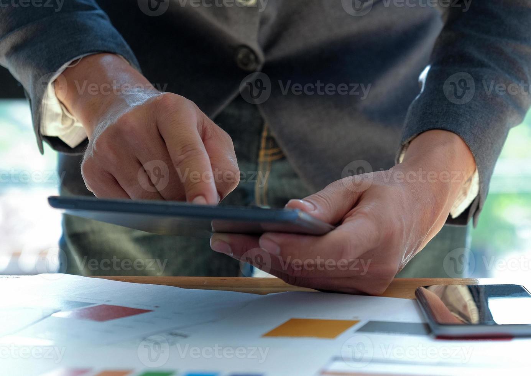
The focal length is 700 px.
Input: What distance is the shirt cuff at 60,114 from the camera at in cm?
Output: Its depth is about 66.8 centimetres.
